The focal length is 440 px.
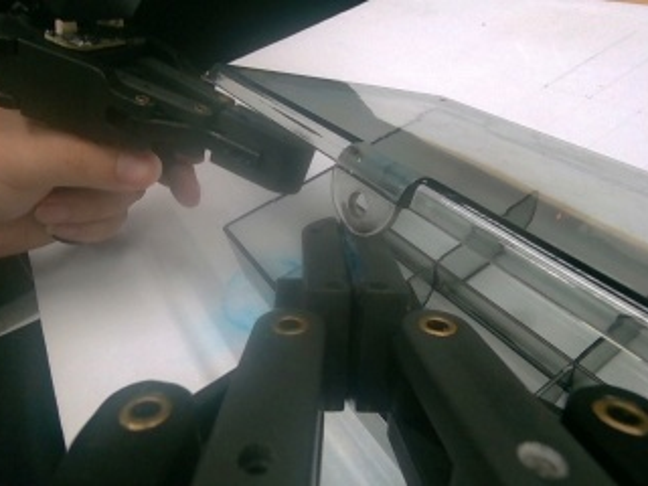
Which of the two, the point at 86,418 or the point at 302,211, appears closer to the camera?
the point at 86,418

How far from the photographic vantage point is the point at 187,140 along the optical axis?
0.17 m

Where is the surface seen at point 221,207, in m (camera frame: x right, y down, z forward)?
(-0.064, -0.022, 0.270)

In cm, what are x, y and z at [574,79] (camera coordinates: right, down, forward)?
(17.0, -11.1, 30.7)

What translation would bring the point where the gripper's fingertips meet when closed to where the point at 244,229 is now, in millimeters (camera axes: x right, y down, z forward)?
(-49, -14, 135)

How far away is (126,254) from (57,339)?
60mm

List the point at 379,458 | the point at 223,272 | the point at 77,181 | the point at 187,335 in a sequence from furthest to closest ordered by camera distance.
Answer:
the point at 223,272 → the point at 187,335 → the point at 77,181 → the point at 379,458

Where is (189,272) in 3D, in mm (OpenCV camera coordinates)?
(-73, 16, 233)

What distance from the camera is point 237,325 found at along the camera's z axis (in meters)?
0.20

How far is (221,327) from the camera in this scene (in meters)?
0.20

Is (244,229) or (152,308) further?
(244,229)

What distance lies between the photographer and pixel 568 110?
0.28 metres

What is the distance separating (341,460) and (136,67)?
17.4 cm

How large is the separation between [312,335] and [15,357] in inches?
9.41

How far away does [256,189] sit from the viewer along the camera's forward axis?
0.28 meters

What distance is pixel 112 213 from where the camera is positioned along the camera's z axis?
216 mm

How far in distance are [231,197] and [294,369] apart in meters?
0.23

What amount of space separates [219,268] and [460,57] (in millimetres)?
266

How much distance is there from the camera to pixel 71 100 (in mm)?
154

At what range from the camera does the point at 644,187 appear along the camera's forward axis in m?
0.22

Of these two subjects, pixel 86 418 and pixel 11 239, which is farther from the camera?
pixel 11 239

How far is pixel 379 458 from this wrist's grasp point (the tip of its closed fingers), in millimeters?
79

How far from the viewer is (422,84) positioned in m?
0.34

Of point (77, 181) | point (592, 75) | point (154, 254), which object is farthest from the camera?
point (592, 75)

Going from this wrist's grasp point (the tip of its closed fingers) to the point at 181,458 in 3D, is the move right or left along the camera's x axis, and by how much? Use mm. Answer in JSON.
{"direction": "left", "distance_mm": 20}

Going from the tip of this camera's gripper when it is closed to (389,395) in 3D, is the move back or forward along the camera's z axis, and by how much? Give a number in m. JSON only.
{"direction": "back", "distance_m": 0.036}

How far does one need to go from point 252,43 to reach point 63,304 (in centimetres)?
38.1
